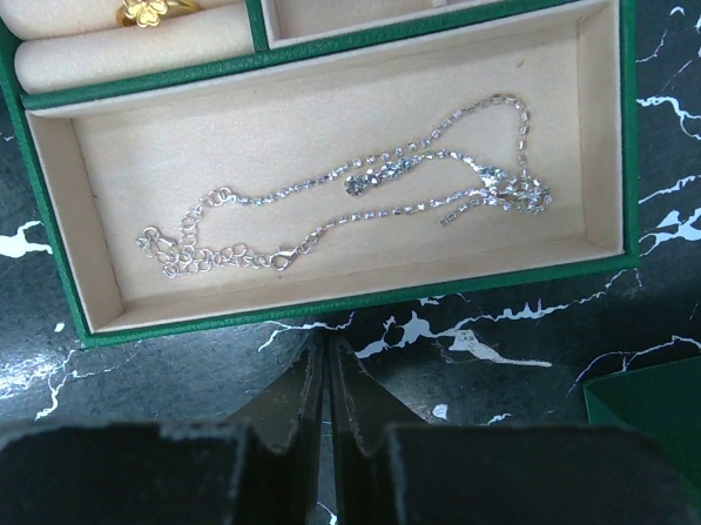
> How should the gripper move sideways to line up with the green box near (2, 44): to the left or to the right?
left
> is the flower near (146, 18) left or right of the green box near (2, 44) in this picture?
right
